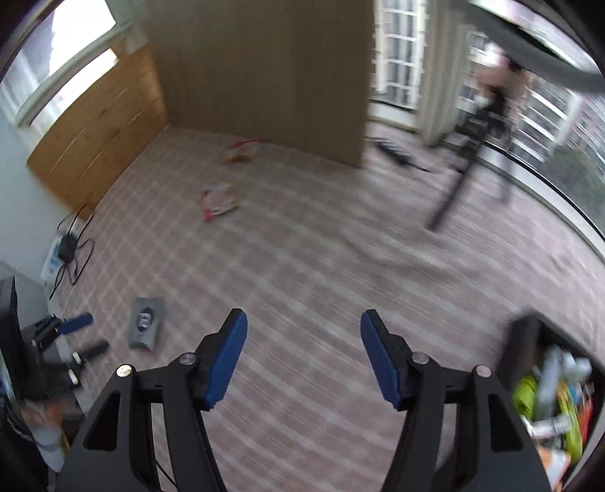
If I'm looking through this camera, how far away is the grey packet near (146, 322)?
A. 39.2 cm
B. 25.3 cm
Answer: B
What's the depth of the surface at (259, 75) in this frame?
A. 13.3 cm
B. 53.8 cm
C. 26.8 cm
Answer: C
How do the surface at (219, 230) and the surface at (397, 318) compare, which is closer to the camera?
A. the surface at (219, 230)
B. the surface at (397, 318)
Answer: B
If I'm looking through this camera, how far away is the surface at (289, 337)?
A. 22.7 cm
B. 46.7 cm
Answer: A
